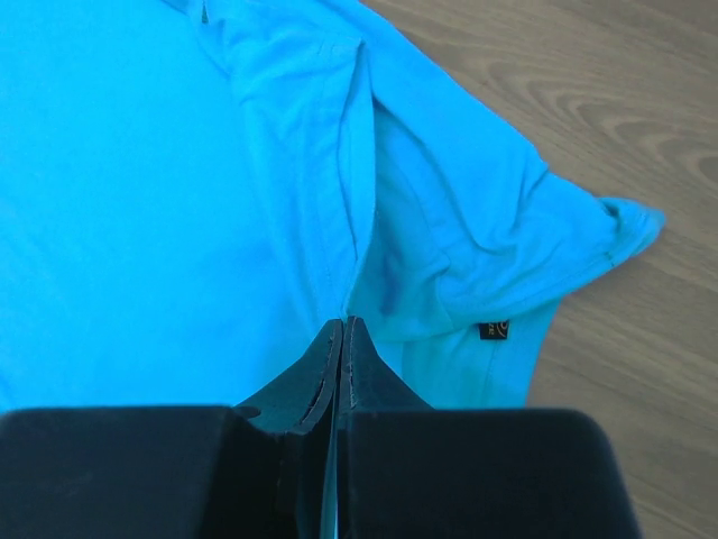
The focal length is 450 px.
1. depth of the t-shirt near (135, 202)
Use inches. Tell me briefly.
It's 10 inches away.
2. What's the range from the camera to pixel (247, 112)? Use inches. Tell me briefly.
Pixel (247, 112) sits about 9 inches away.
3. At what distance from the camera does the small dark label near (494, 330) appear? Use inches. Tell me briefly.
9 inches, roughly.
4. What is the depth value of pixel (559, 66)? Use inches. Tell me briefly.
It's roughly 9 inches from the lens.
